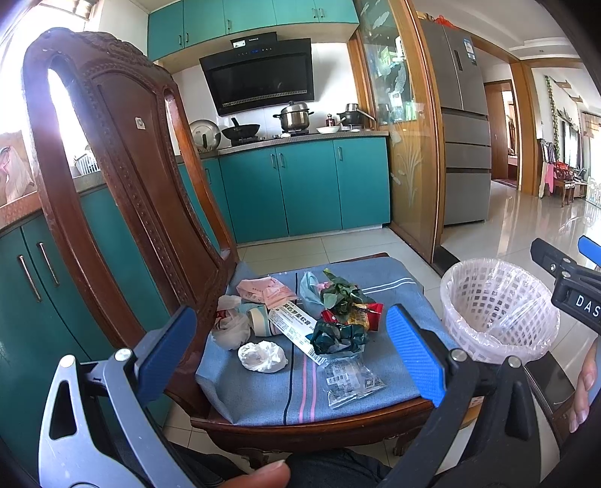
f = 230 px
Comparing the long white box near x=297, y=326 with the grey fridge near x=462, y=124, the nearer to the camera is the long white box.
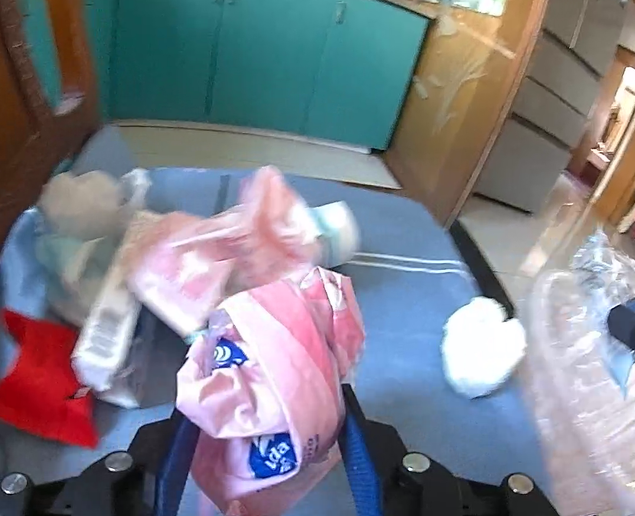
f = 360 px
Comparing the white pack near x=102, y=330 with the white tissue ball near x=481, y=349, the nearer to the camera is the white pack.
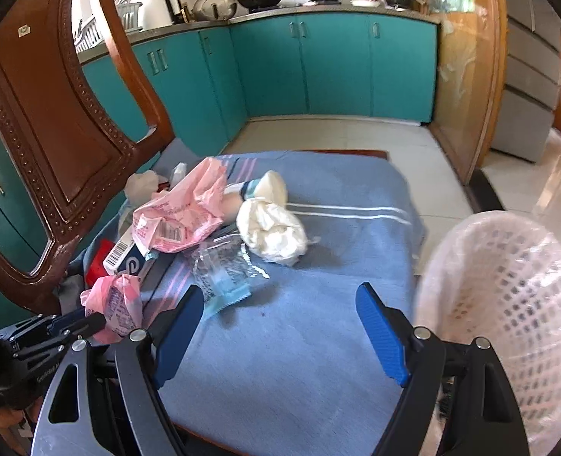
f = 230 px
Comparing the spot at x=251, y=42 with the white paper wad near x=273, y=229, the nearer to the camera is the white paper wad near x=273, y=229.
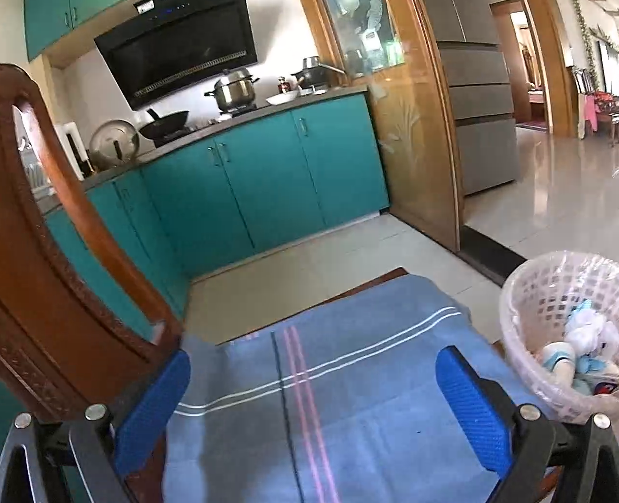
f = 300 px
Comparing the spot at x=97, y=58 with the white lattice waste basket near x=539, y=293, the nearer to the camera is the white lattice waste basket near x=539, y=293.
